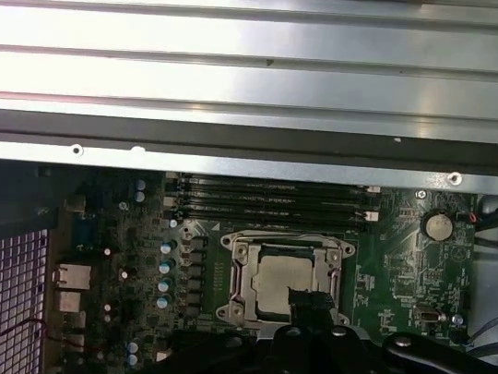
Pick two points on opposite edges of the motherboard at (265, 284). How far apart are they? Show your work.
Physical size ≈ 30.7 cm
Edges: (55, 274), (468, 294)
Size in the image = √((468 − 55)² + (294 − 274)²) = 413 px
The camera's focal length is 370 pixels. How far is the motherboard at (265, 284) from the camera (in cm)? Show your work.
Distance = focal length × physical size / size in the image = 370 × 30.7 / 413 = 27.5 cm
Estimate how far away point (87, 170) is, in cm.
24.3
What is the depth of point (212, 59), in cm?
31.2
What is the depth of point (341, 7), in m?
0.308
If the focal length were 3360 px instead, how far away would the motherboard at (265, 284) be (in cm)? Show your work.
Distance = focal length × physical size / size in the image = 3360 × 30.7 / 413 = 249.8 cm
